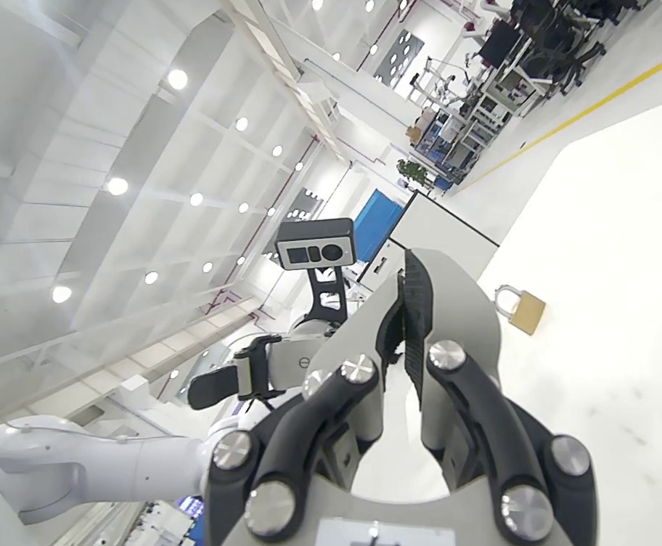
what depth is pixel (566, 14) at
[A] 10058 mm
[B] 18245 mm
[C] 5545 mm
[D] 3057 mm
D
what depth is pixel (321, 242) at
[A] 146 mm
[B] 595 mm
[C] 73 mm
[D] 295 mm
D
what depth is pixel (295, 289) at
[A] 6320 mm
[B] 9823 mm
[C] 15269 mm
A
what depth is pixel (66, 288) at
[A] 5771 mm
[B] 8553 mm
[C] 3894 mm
C
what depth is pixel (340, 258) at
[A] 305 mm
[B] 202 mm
A
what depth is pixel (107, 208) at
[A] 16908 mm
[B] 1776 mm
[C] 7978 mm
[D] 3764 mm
D
